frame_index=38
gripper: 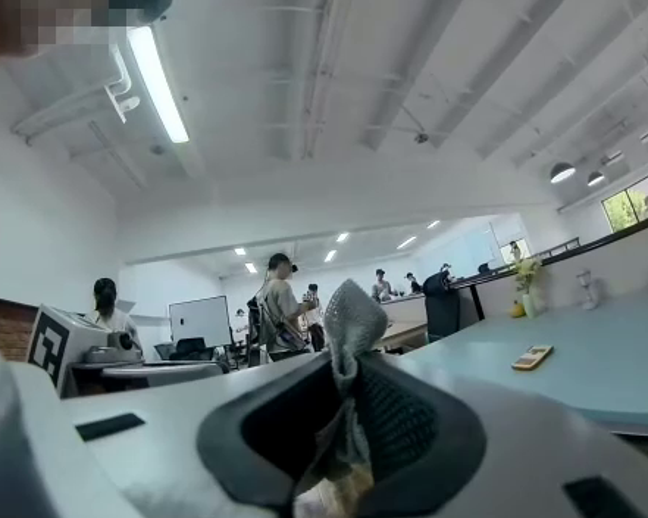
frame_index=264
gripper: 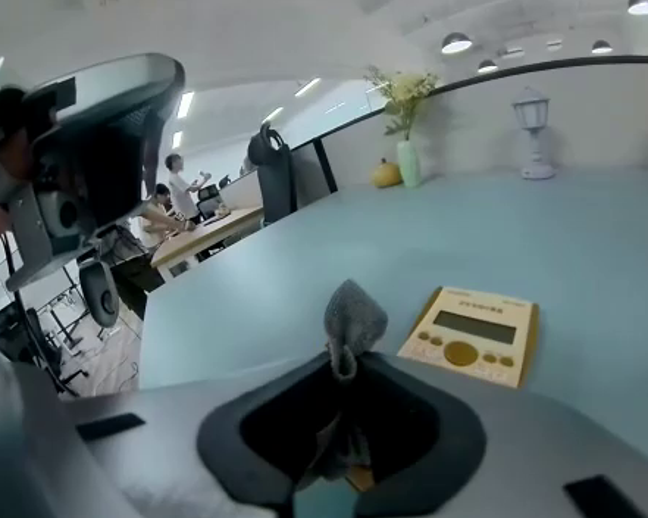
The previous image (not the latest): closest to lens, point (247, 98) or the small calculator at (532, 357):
The small calculator at (532, 357)
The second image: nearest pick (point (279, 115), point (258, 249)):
Point (258, 249)
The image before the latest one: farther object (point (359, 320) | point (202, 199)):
Point (202, 199)
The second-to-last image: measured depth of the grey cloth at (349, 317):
10 centimeters
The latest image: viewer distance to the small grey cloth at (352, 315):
10 centimeters
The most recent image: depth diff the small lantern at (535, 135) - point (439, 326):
14 centimeters
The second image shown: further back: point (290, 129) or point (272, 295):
Point (290, 129)
